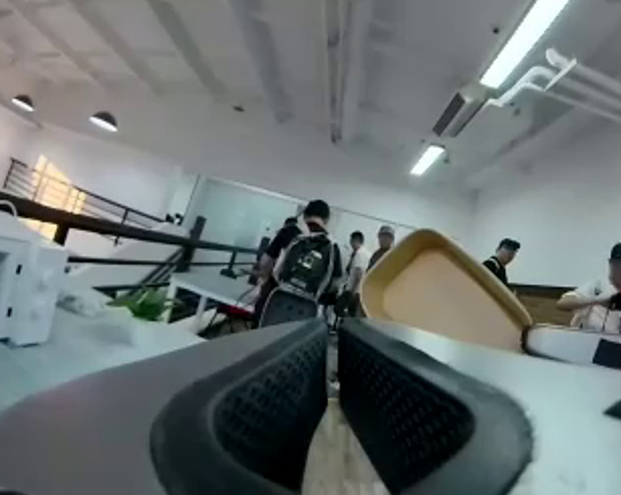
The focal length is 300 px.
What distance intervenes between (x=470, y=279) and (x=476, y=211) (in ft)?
19.707

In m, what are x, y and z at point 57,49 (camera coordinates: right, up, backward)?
(-4.934, 3.391, -4.056)

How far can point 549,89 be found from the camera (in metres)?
1.862

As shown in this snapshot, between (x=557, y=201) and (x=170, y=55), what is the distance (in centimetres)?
648.5

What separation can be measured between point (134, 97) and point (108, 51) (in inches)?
51.85

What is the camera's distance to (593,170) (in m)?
2.588

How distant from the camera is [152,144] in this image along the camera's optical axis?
569.5 cm

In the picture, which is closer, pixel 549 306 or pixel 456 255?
pixel 456 255

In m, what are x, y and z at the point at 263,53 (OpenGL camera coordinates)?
(-0.699, 2.673, -3.661)

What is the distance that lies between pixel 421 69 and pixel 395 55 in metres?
0.367

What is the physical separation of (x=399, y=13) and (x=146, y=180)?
18.226 feet

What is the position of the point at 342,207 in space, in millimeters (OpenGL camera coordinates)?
(613, 756, -5741)

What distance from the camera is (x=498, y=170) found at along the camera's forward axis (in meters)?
4.573

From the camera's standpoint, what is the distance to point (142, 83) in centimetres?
545.0

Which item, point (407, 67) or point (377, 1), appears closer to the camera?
point (377, 1)

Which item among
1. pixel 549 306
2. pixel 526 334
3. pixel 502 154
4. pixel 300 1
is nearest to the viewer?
pixel 526 334

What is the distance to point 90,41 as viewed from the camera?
4.040m

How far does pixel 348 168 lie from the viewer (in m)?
5.728

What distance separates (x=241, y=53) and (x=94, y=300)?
4.246 metres

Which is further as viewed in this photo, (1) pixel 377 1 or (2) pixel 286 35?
(2) pixel 286 35

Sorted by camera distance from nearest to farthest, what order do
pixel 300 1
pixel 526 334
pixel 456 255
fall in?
pixel 526 334, pixel 456 255, pixel 300 1

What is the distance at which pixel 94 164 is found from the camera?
221.08 inches

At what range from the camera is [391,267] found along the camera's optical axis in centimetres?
33.8
